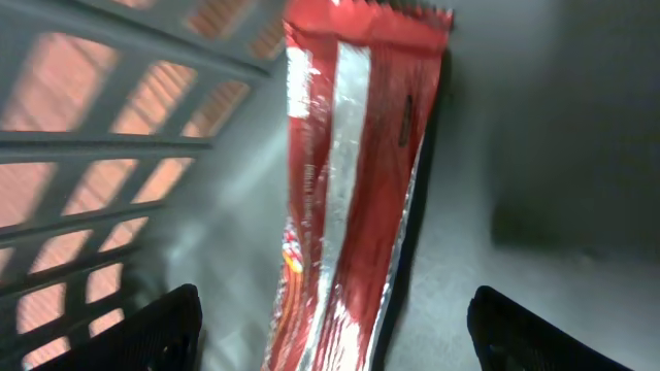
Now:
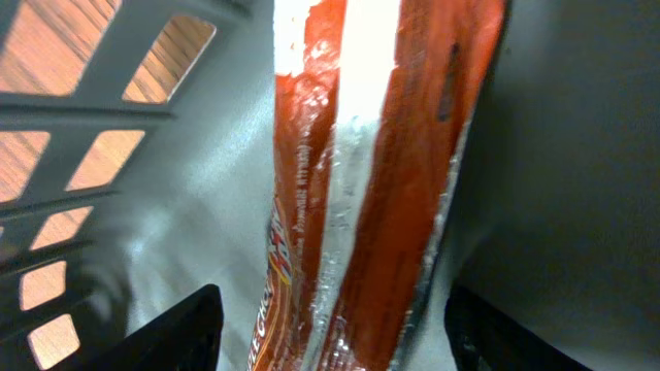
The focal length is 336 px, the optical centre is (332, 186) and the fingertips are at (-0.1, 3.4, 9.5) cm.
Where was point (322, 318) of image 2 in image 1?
[325, 291]
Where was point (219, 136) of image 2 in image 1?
[245, 161]
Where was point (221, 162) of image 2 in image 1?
[246, 181]
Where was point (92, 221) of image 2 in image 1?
[145, 229]
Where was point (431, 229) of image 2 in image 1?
[400, 219]
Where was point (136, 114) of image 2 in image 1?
[189, 146]
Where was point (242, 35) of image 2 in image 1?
[265, 89]
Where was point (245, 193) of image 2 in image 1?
[265, 205]
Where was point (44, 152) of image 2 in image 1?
[128, 173]
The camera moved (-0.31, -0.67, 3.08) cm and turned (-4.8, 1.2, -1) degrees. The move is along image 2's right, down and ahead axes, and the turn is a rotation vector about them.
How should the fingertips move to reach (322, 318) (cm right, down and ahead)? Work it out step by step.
Same point in image 1: (325, 291)
Lens distortion: small
Without the rotation = (325, 291) rotated by (4.8, -1.2, 1) degrees = (317, 261)
Parallax in y = 261 - 318 = -57 px
Pixels from centre = 261 - 186 = 75 px
Depth = (focal length · move down - pixels from centre · move ahead) / parallax = (336 · (-0.67) - 75 · 3.08) / (-57) = (-225.12 - 231) / (-57) = -456.12 / (-57) = 8.0 cm
Right of the camera = (x - centre x) · depth / focal length = (322 - 332) · 8.0 / 336 = -0.2 cm
Down from the camera = (y - centre y) · depth / focal length = (318 - 186) · 8.0 / 336 = 3.1 cm
From the fingertips = (right, down, depth) - fingertips = (-0.2, 3.1, 8.0) - (-0.1, 3.4, 9.5) = (-0.1, -0.3, -1.5) cm
Between the fingers? yes
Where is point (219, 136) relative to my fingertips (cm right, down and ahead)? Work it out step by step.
Same point in image 1: (245, 161)
Lens distortion: small
Without the rotation = (245, 161) rotated by (4.8, -1.2, 1) degrees = (237, 131)
Parallax in x = 237 - 219 = 18 px
Pixels from centre = 237 - 332 = -95 px
Depth = (focal length · move right - pixels from centre · move ahead) / parallax = (336 · (-0.31) - (-95) · 3.08) / 18 = (-104.16 - (-292.6)) / 18 = 188.44 / 18 = 10.5 cm
Right of the camera = (x - centre x) · depth / focal length = (219 - 332) · 10.5 / 336 = -3.5 cm
Down from the camera = (y - centre y) · depth / focal length = (136 - 186) · 10.5 / 336 = -1.6 cm
From the fingertips = (right, down, depth) - fingertips = (-3.5, -1.6, 10.5) - (-0.1, 3.4, 9.5) = (-3.4, -5.0, 1.0) cm
Between the fingers? no
